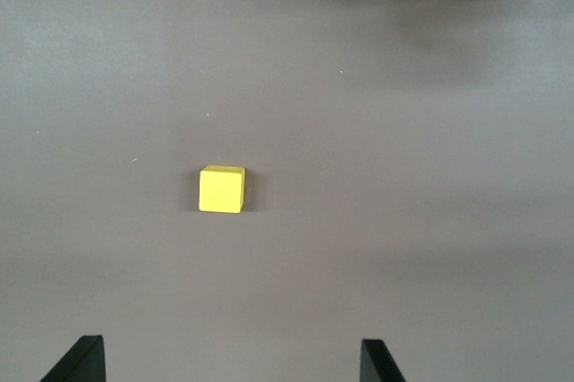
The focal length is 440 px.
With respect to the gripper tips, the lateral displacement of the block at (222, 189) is 1.4 inches to the left.
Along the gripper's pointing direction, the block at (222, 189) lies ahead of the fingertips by 14.0 inches.
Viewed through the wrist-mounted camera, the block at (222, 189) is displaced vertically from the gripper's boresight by 0.8 inches up.
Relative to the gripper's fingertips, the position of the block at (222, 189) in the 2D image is higher.
